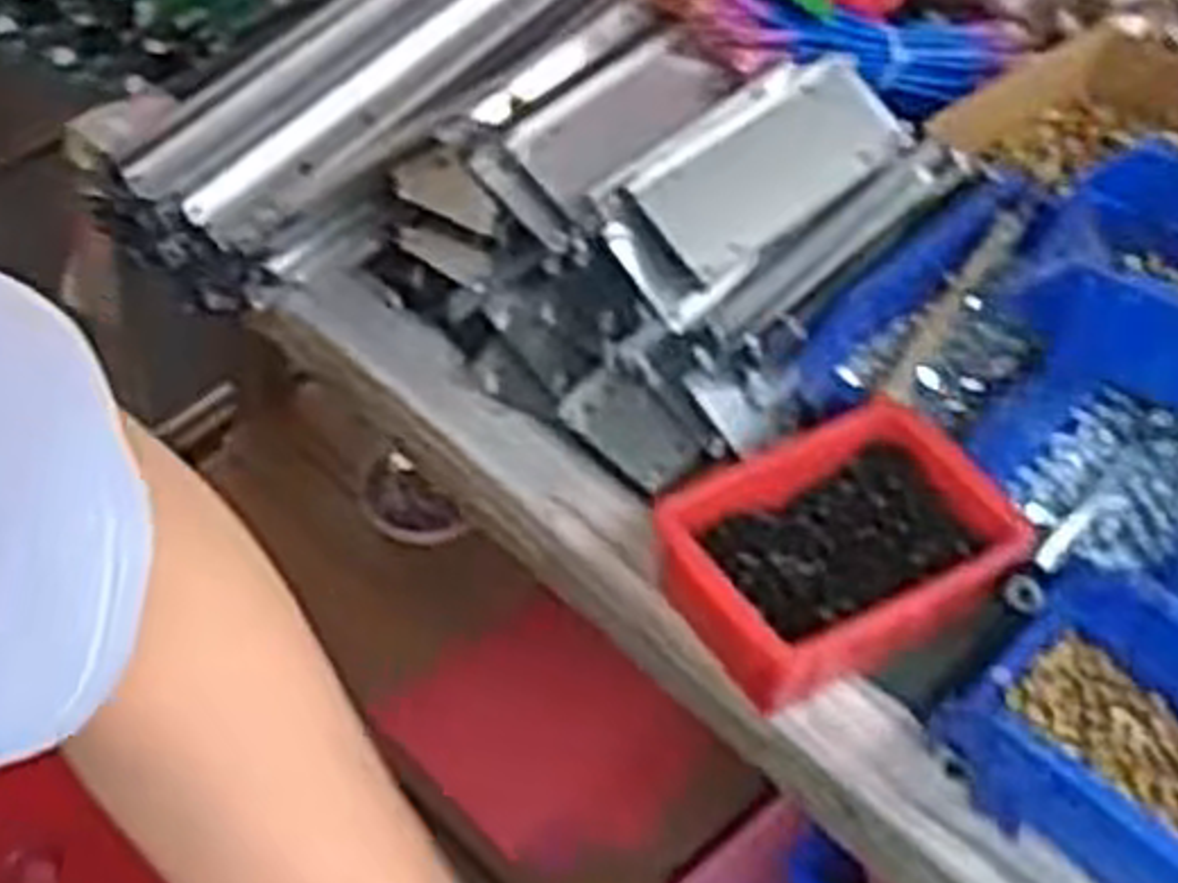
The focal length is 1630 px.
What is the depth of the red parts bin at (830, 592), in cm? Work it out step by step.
Opposite edges: (685, 623), (985, 473)
Physical size ≈ 15.2 cm
Size in pixels = √((985 − 685)² + (623 − 473)²) = 335 px
Depth = focal length × physical size ÷ size in pixels = 1630 × 15.2 ÷ 335 = 74.0 cm
